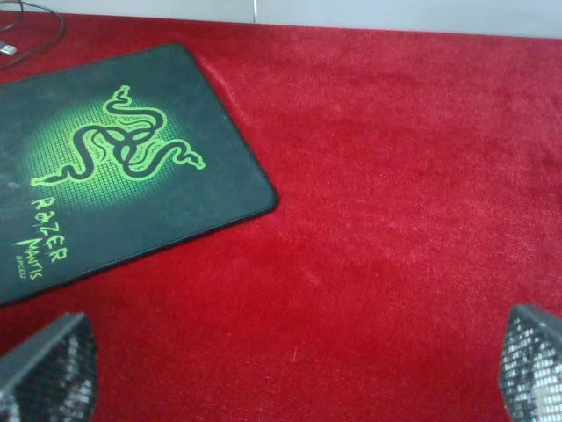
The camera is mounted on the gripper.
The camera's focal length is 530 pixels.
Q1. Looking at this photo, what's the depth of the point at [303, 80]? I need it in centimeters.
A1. about 58.4 cm

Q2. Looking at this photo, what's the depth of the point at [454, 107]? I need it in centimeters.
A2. about 55.6 cm

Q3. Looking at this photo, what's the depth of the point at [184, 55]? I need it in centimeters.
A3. about 60.9 cm

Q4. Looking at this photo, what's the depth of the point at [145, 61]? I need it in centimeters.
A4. about 60.2 cm

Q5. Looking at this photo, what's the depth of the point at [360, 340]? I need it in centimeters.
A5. about 39.3 cm

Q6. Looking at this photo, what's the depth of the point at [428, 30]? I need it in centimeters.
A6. about 64.2 cm

